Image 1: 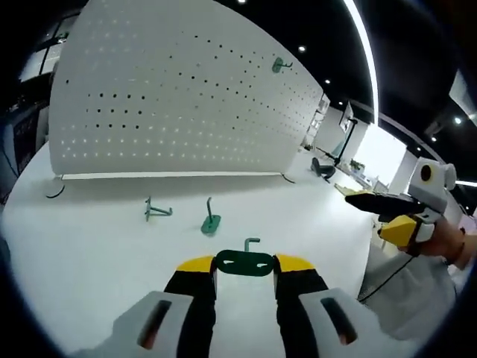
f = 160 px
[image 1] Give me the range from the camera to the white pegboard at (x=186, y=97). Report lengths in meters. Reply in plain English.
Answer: Around 0.240 meters.
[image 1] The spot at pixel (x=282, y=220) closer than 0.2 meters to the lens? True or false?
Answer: false
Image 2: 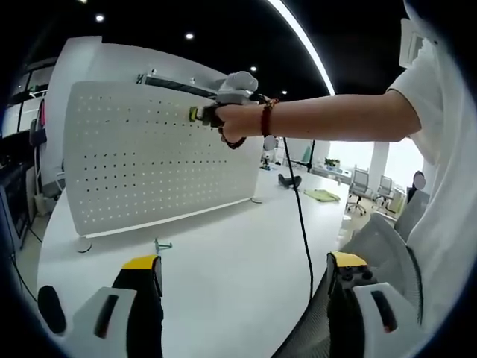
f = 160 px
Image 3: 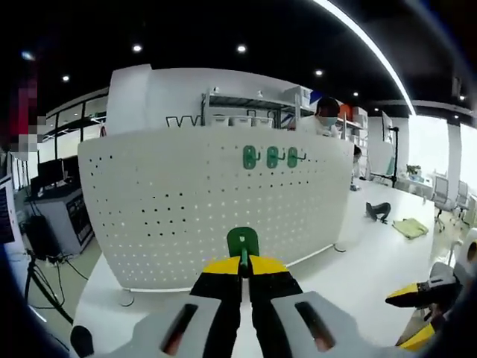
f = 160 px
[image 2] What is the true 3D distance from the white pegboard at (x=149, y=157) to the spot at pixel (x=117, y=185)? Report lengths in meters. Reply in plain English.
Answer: 0.109 meters
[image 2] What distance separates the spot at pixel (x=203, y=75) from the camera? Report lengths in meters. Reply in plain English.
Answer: Close to 2.664 meters.
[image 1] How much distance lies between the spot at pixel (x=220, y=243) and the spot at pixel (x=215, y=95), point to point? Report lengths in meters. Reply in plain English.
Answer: Looks like 0.264 meters.
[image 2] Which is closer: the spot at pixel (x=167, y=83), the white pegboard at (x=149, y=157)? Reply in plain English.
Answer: Should be the white pegboard at (x=149, y=157).
